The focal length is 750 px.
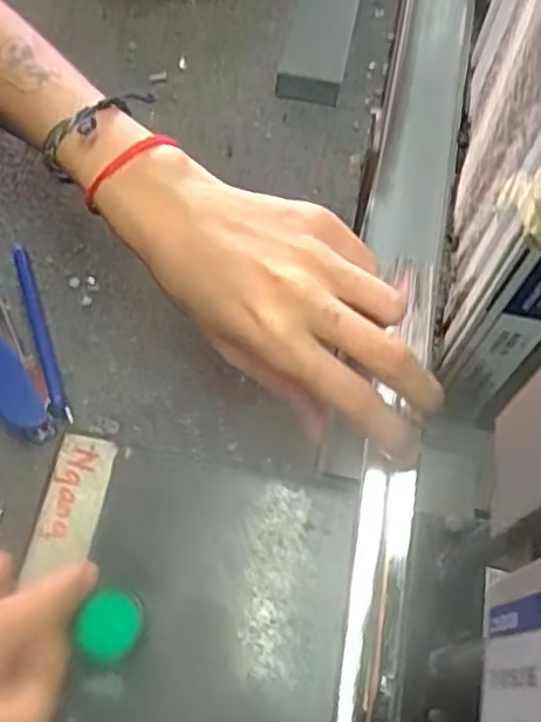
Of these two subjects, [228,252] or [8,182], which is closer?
[228,252]

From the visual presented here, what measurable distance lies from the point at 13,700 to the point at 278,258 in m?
0.172

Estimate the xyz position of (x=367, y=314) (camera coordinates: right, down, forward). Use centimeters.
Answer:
(3.7, -1.8, 28.4)

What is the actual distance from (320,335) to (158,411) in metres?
0.151

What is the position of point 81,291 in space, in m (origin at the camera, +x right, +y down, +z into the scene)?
(-0.110, -0.041, 0.431)

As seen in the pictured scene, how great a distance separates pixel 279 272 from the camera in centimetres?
28.5

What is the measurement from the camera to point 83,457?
0.315 meters

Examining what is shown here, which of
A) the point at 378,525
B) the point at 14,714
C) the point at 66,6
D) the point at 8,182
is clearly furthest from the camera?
the point at 66,6

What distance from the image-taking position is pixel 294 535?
30.7 cm

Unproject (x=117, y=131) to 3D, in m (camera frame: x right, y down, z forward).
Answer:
(-0.067, -0.100, 0.319)

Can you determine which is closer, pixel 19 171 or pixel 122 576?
pixel 122 576

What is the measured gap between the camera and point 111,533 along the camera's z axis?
30.6 centimetres

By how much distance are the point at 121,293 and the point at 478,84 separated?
227 mm

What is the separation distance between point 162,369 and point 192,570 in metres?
0.141

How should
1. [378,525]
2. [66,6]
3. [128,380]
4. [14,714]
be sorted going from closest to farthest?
[14,714]
[378,525]
[128,380]
[66,6]

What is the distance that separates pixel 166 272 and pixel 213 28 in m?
0.274

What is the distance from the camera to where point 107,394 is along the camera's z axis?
0.405 m

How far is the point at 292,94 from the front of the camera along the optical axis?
48.3 cm

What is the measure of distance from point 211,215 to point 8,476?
185 millimetres

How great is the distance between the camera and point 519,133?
270mm

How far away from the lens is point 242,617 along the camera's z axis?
294mm

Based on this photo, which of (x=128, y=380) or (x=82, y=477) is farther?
(x=128, y=380)

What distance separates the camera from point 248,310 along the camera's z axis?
0.919 ft
